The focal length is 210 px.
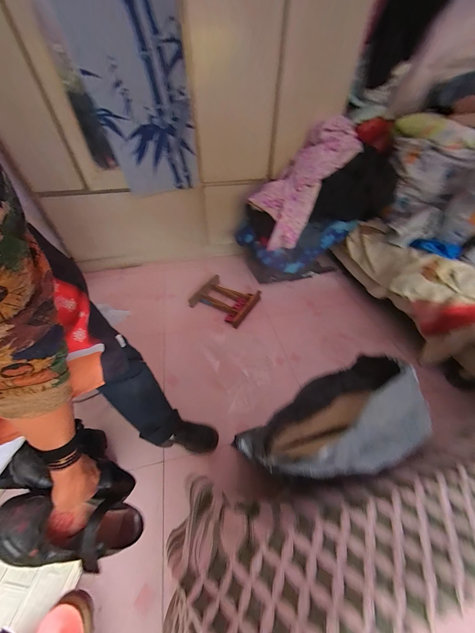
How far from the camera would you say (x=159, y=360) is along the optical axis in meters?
1.049

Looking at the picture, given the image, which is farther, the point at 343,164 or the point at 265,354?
the point at 343,164

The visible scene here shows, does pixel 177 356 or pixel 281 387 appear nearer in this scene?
pixel 281 387

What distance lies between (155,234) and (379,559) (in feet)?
5.256

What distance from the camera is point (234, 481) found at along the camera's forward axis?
0.694 m

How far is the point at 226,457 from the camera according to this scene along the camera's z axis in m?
0.754

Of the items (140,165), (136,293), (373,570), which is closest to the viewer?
(373,570)

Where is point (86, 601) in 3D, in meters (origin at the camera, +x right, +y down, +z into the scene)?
(-0.230, 0.433, 0.317)

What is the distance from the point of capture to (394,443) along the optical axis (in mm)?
321

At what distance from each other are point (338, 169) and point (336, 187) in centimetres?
18.6

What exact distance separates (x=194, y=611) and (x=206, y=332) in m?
0.941

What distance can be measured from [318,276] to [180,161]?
1.088 meters

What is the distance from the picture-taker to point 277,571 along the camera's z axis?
0.236 m

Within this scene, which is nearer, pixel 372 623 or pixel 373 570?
pixel 372 623

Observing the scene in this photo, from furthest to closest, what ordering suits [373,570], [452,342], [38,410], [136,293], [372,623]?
[136,293]
[452,342]
[38,410]
[373,570]
[372,623]

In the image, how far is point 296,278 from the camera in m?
1.449

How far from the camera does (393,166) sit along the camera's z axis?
3.371 feet

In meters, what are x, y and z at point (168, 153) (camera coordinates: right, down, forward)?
(-0.349, -0.830, 1.063)

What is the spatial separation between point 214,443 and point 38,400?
572 mm

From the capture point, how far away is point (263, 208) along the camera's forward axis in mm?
1081

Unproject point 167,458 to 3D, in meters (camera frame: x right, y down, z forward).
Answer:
(-0.252, 0.512, 0.753)

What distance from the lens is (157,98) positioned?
0.918m

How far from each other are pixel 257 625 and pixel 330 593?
8.0 cm
